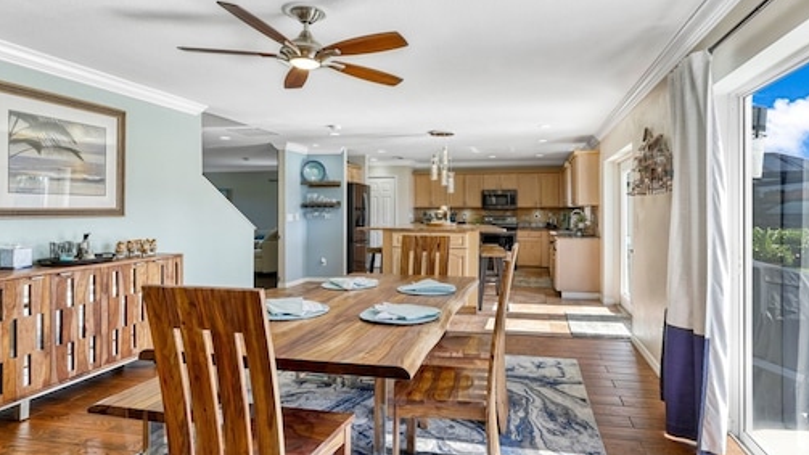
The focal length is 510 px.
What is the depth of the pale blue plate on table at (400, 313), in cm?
196.6
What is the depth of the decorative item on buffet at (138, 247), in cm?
396.3
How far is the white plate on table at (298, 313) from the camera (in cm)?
199.7
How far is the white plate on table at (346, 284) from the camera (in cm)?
283.2
